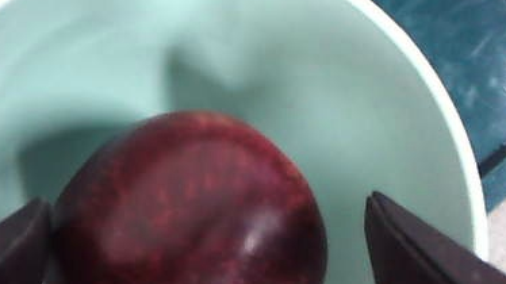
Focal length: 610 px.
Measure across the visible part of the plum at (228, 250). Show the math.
True size ~ 5.2 cm
Opposite edges: (49, 250), (326, 250)
Size in the image = 326 - 49 = 277 px
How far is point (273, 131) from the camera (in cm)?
17.3
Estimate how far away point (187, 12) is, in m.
0.156
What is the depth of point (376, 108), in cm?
14.6
